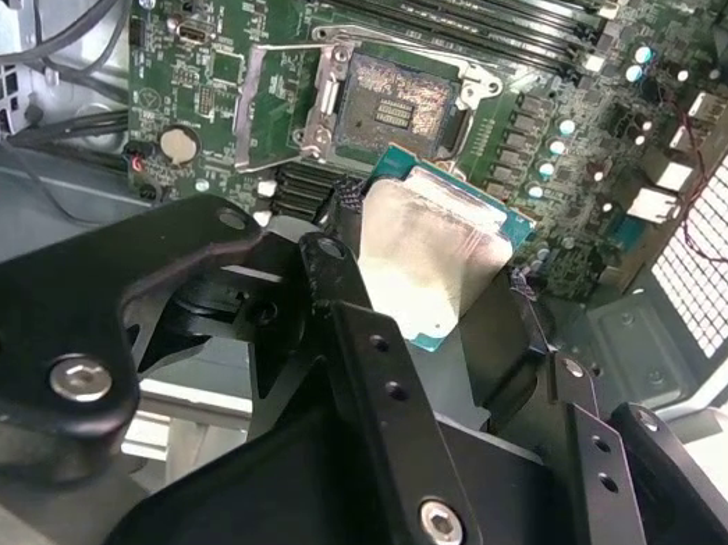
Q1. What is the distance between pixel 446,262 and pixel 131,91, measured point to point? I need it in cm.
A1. 24.2 centimetres

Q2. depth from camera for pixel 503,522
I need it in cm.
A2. 7.3 centimetres

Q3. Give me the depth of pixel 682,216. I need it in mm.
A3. 291 millimetres

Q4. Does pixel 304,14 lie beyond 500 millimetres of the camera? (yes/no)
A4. no

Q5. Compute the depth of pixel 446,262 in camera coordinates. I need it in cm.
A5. 14.3 centimetres

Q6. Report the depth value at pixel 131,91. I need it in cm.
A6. 30.7 centimetres

